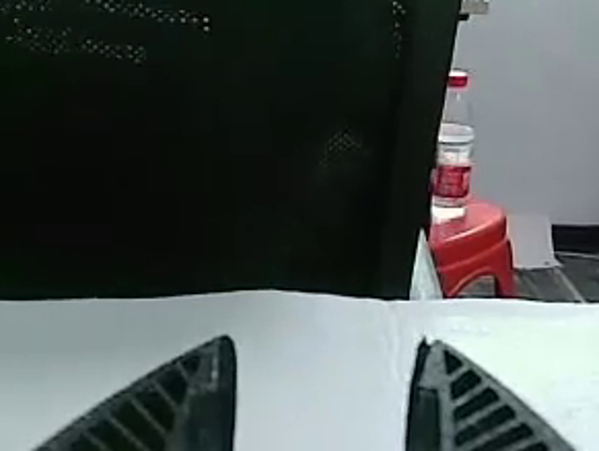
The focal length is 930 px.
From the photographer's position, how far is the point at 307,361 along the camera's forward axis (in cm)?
43.2

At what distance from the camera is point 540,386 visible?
1.384ft

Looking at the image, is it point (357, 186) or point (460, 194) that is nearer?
point (357, 186)

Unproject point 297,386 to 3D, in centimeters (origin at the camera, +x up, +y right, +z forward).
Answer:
(-7.2, -0.1, 41.4)

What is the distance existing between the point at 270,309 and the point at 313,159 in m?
0.161

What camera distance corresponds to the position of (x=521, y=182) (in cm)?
223.8

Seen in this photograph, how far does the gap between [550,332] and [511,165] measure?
71.22 inches

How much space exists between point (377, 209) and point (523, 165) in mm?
1658

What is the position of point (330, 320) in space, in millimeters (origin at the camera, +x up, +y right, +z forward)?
(-48, 16, 467)

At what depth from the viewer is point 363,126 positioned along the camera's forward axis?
0.597 metres

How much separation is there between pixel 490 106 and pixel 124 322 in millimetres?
1822

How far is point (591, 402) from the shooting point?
41.1 centimetres

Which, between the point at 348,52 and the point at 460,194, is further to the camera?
the point at 460,194

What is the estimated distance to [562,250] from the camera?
7.324 ft

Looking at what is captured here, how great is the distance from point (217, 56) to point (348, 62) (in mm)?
80

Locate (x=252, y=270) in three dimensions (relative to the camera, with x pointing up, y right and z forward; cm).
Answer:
(-3.2, -3.3, 65.4)

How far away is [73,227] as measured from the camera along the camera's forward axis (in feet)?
2.044

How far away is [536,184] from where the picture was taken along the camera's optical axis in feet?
7.345

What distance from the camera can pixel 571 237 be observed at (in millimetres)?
2259

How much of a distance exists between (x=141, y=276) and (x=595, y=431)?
1.148ft
